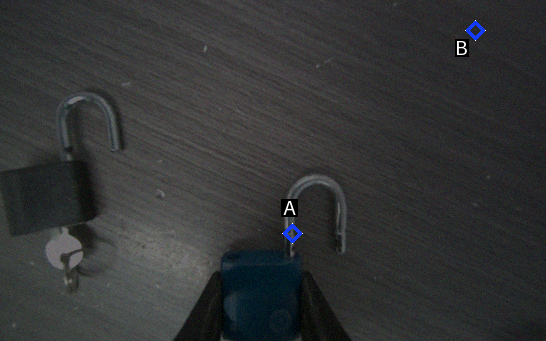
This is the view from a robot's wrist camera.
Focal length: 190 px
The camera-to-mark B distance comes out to 9 cm.
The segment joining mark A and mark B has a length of 13 cm.
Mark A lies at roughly 9 cm from the camera.
